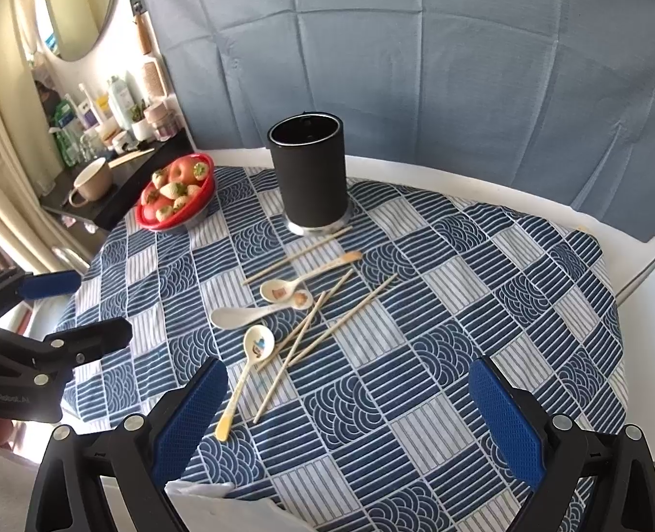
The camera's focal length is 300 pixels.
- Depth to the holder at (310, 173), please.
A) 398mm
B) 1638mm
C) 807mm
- A)
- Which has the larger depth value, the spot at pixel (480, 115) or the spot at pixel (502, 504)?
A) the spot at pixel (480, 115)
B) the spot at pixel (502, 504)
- A)
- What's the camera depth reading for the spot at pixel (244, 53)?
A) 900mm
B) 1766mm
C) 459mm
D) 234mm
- C)
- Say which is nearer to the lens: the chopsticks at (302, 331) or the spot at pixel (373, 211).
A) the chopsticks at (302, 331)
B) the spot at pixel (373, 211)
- A)
